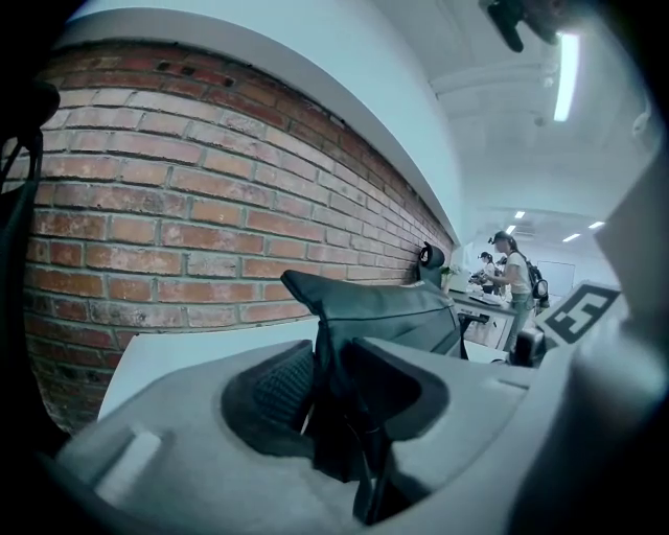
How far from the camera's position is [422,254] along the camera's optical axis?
108.2cm

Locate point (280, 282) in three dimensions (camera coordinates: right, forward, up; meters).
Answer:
(-0.146, 0.414, -0.049)

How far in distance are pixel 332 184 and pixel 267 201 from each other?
23.1cm

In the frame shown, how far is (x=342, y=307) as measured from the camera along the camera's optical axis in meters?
0.11

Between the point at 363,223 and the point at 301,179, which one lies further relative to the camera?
the point at 363,223

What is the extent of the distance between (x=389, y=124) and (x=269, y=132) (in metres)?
0.40

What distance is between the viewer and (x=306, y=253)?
0.46 m

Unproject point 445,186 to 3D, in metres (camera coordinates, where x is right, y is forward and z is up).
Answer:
(0.807, 0.936, 0.568)

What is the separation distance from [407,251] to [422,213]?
38.8 cm

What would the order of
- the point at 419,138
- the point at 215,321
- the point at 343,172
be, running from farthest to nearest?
1. the point at 419,138
2. the point at 343,172
3. the point at 215,321

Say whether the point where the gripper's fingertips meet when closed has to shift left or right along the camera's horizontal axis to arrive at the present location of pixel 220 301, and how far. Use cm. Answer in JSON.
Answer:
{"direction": "left", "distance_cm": 27.2}

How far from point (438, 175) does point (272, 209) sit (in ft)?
3.35

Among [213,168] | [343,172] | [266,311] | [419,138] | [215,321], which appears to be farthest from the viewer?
[419,138]

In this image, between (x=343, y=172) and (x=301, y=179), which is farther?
(x=343, y=172)

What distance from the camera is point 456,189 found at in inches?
42.23

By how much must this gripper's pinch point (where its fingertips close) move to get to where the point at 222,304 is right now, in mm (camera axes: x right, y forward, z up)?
(-269, 207, -40)

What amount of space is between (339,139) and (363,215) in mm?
298

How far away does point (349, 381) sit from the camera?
97 millimetres

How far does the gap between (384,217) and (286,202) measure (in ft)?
1.58

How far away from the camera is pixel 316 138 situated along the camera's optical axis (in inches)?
16.24

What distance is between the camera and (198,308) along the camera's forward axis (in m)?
0.28

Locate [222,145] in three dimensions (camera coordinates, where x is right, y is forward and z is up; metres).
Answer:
(-0.253, 0.259, 0.269)

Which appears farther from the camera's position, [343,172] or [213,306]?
[343,172]

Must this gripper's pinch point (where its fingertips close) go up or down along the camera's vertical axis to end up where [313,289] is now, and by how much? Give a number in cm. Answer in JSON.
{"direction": "up", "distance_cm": 3.4}

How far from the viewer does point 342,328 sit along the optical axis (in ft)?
0.35

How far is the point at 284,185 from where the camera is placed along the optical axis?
0.38 metres

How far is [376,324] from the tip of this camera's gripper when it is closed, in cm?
2.8
